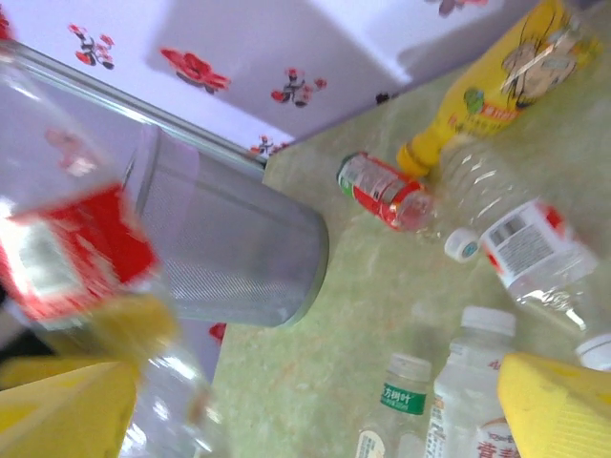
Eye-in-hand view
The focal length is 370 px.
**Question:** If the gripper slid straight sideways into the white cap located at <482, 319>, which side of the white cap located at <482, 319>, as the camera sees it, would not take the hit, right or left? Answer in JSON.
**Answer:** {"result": "right"}

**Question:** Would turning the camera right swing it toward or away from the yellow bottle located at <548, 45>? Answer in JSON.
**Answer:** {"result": "toward"}

